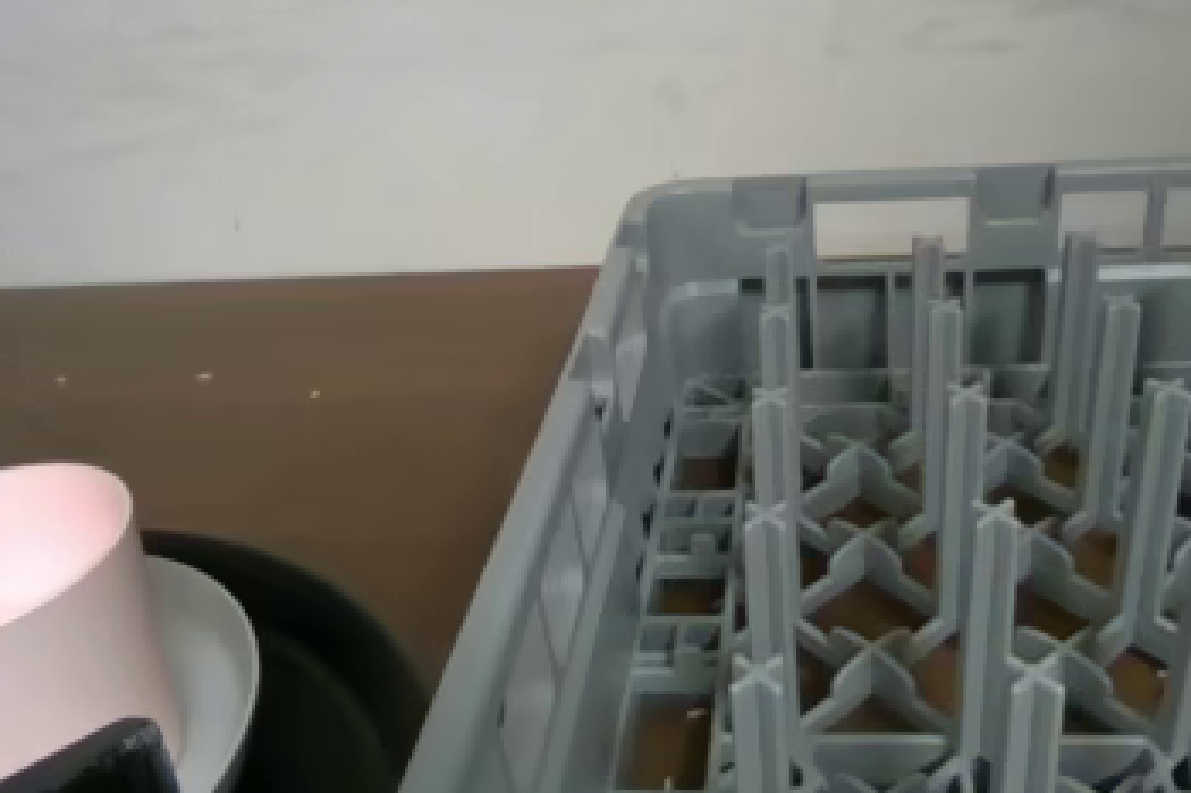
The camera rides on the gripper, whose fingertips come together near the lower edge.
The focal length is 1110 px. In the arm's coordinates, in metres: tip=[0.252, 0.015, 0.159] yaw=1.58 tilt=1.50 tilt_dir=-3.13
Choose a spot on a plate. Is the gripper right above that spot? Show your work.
Plate: pixel (205, 661)
Spot straight below the gripper: below the image
Error right in the image ≈ -0.167 m
Error up in the image ≈ 0.191 m
Image right, in the arm's axes = (cos(yaw), sin(yaw)) = (cos(1.58), sin(1.58)) = (-0.009, 1.000)
Image up, in the arm's axes = (-sin(yaw), cos(yaw)) = (-1.000, -0.009)
Move = error right × image right + error up × image up = -0.167 × (-0.009, 1.000) + 0.191 × (-1.000, -0.009) = (-0.189, -0.169) m
New position = tip + move = (0.252, 0.015) + (-0.189, -0.169) = (0.063, -0.154) m
Distance to move = √((-0.189)² + (-0.169)²) = 0.254 m
Lined up (within 0.02 m)? 0.254 ≥ 0.02, so no
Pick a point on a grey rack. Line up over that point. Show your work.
Grey rack: pixel (1155, 519)
Spot straight below the gripper: below the image
Error right in the image ≈ 0.120 m
Error up in the image ≈ 0.190 m
Image right, in the arm's axes = (cos(yaw), sin(yaw)) = (cos(1.58), sin(1.58)) = (-0.009, 1.000)
Image up, in the arm's axes = (-sin(yaw), cos(yaw)) = (-1.000, -0.009)
Move = error right × image right + error up × image up = 0.120 × (-0.009, 1.000) + 0.190 × (-1.000, -0.009) = (-0.191, 0.118) m
New position = tip + move = (0.252, 0.015) + (-0.191, 0.118) = (0.061, 0.133) m
Distance to move = √((-0.191)² + 0.118²) = 0.225 m
Already lined up (within 0.02 m)? 0.225 ≥ 0.02, so no
